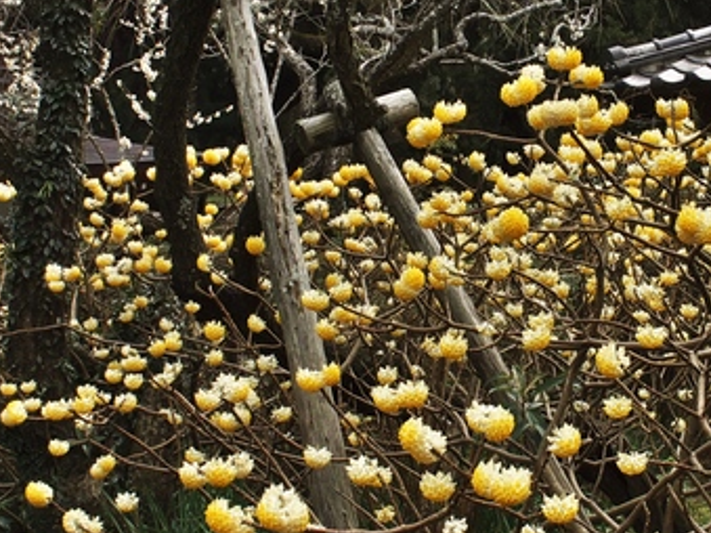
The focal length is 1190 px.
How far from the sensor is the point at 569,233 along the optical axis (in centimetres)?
332

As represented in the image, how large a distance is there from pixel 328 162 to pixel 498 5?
3.83 metres

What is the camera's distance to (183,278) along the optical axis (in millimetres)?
4567

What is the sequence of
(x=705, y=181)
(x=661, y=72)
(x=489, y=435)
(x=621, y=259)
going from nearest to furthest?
(x=489, y=435)
(x=705, y=181)
(x=621, y=259)
(x=661, y=72)

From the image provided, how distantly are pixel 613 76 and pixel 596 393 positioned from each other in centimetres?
462

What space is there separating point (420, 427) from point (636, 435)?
202 cm

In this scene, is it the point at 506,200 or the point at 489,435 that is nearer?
the point at 489,435

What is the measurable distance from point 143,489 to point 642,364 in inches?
98.8

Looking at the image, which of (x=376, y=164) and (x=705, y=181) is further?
(x=376, y=164)

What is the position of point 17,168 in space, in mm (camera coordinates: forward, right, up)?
(4716, -1241, 373)

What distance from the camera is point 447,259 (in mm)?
2926

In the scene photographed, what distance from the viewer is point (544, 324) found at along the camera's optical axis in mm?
2317

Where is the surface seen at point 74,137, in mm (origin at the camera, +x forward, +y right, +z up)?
(4663, -1029, 489)

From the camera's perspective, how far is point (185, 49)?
14.4 ft

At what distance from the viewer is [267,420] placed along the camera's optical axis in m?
3.92

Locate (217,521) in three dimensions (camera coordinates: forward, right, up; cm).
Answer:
(202, -22, -41)

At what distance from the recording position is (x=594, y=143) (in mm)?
2461

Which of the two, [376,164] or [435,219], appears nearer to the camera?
[435,219]

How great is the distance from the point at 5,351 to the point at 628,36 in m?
6.94

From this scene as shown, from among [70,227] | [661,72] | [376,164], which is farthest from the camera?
[661,72]

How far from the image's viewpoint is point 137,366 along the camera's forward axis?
3616 millimetres

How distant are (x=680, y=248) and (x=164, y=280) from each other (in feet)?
11.0

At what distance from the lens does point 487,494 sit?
6.61ft
